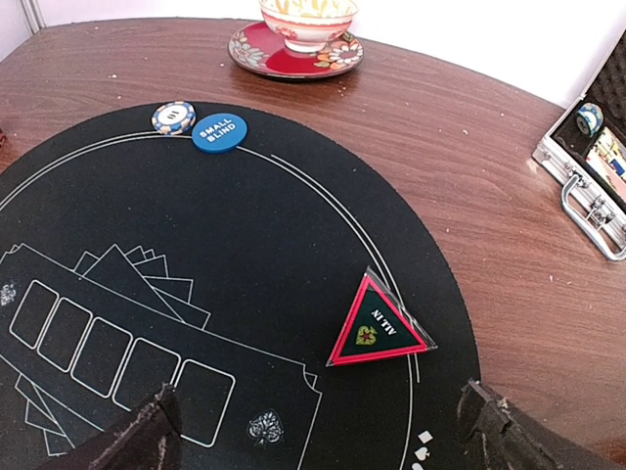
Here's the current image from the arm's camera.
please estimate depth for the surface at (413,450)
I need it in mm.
about 161 mm
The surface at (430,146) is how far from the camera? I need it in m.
about 0.297 m
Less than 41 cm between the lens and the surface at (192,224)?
yep
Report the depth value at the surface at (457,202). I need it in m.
about 0.264 m
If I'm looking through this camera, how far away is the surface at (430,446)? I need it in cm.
about 16.3 cm
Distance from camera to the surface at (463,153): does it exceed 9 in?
yep
